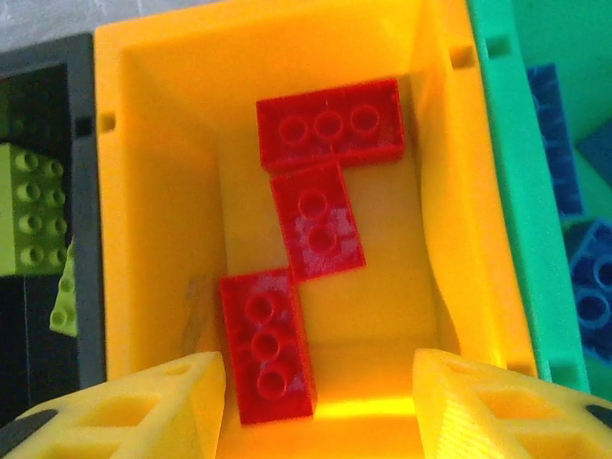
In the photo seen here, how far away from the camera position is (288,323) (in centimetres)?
16.2

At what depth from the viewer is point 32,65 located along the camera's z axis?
133mm

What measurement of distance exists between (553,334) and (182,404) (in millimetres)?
89

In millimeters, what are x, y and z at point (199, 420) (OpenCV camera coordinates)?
(-23, 39, 76)

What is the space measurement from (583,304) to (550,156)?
0.060 meters

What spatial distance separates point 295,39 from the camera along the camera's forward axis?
130mm

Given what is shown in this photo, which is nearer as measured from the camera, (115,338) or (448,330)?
(115,338)

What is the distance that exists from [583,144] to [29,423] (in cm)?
20.6

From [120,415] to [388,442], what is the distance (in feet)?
0.339

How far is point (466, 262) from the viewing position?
0.361ft

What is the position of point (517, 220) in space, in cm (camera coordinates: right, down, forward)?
(5.5, -0.3, 9.8)

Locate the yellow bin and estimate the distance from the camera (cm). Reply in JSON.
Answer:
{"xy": [158, 191], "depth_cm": 13.6}

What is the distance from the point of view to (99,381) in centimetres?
11.4

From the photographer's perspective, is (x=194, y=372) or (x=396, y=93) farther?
(x=396, y=93)

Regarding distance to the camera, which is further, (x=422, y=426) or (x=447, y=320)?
(x=447, y=320)

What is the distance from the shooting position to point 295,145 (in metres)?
0.166

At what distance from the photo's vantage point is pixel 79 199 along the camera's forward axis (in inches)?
4.80

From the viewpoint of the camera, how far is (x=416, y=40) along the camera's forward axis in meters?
0.132
